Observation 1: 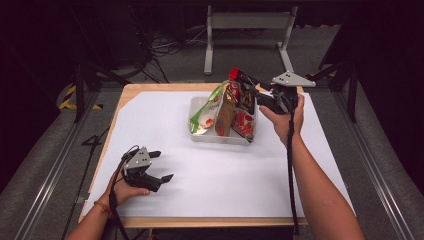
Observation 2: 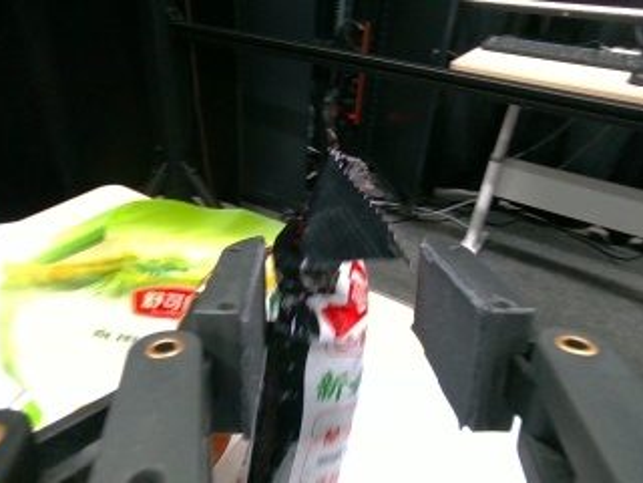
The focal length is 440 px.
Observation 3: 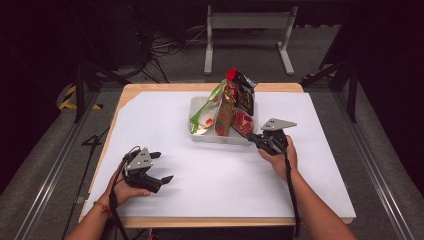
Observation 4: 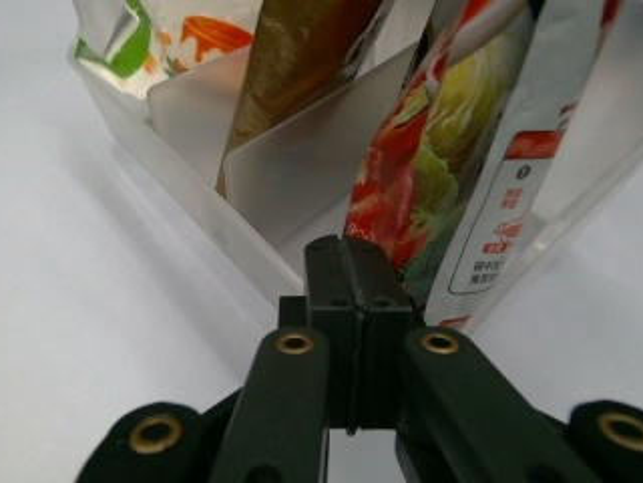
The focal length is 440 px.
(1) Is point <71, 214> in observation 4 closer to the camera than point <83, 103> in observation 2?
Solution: yes
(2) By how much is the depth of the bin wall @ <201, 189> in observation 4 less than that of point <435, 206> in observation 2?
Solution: 181.4cm
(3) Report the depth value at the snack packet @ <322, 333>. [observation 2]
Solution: 9.7cm
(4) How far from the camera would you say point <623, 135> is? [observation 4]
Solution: 16.6cm
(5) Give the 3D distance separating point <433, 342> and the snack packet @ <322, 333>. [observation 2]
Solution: 2.4cm
